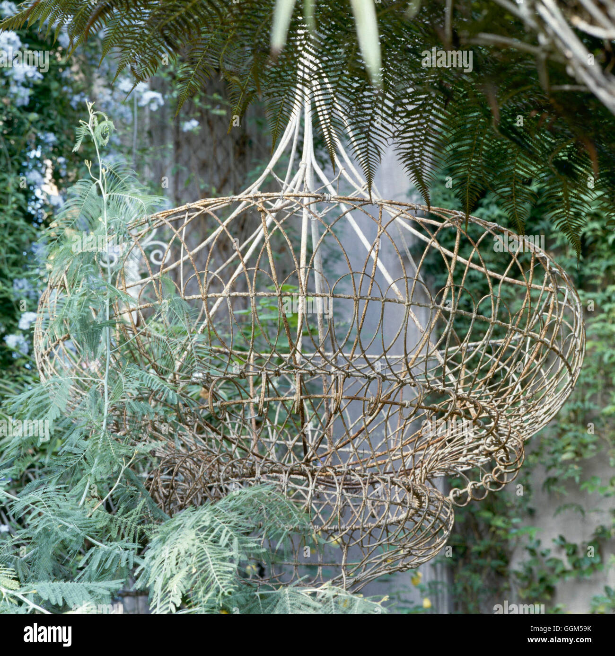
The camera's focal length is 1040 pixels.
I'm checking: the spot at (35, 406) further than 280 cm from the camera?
No

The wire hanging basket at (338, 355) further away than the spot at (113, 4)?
Yes

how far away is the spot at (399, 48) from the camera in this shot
75.6 cm

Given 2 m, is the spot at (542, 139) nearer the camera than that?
Yes

